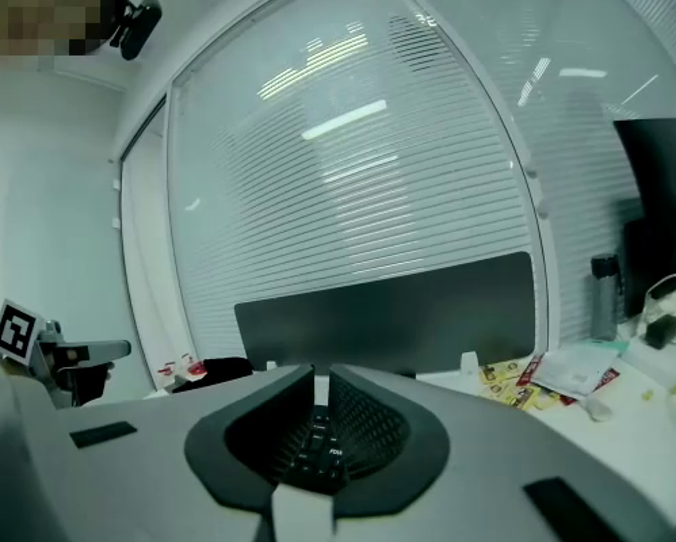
### I want the one farther from the camera, the point at [207, 115] or the point at [146, 214].
The point at [146, 214].

### Estimate the distance from the camera to the point at [324, 293]. In millimeters, please.
479 millimeters.

### Estimate the distance from the camera to the point at [457, 352]. In millimeters, please.
397 millimeters.

### If I'm looking through this camera, how far away is the point at [423, 123] (millimeters)?
402 millimeters.

### Depth estimate for the point at [331, 292], please. In millimeters, please.
473 millimeters.

